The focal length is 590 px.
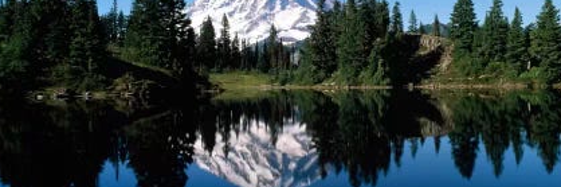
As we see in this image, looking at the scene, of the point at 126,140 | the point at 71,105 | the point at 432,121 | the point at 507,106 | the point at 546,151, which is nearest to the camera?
the point at 546,151

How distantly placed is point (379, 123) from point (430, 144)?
486 inches

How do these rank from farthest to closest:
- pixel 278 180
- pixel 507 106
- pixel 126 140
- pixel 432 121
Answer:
1. pixel 507 106
2. pixel 432 121
3. pixel 126 140
4. pixel 278 180

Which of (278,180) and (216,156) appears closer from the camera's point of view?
(278,180)

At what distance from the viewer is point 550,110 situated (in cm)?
5102

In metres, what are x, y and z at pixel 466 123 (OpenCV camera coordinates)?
(13.50, 2.17, 41.63)

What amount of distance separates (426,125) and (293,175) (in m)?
19.7

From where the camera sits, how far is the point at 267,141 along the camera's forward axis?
120 feet

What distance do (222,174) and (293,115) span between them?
32.3 m

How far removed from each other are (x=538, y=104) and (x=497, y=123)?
24515 millimetres

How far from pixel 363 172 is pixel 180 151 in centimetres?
1159

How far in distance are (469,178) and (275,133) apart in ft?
67.5

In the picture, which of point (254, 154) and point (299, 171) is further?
point (254, 154)

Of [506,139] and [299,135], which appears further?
[299,135]

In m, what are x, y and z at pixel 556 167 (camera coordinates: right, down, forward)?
(11.40, 3.08, 23.29)

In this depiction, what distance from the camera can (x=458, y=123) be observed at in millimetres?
42064

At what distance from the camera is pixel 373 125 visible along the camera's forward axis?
41380 mm

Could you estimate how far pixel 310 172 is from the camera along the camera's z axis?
79.7ft

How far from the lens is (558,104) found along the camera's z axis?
2402 inches

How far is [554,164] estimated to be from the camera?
23.8 m

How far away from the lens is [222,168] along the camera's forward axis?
85.3 ft

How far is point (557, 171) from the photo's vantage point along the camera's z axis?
2245 centimetres

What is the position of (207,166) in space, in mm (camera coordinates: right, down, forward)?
(-3180, 3209, 26723)
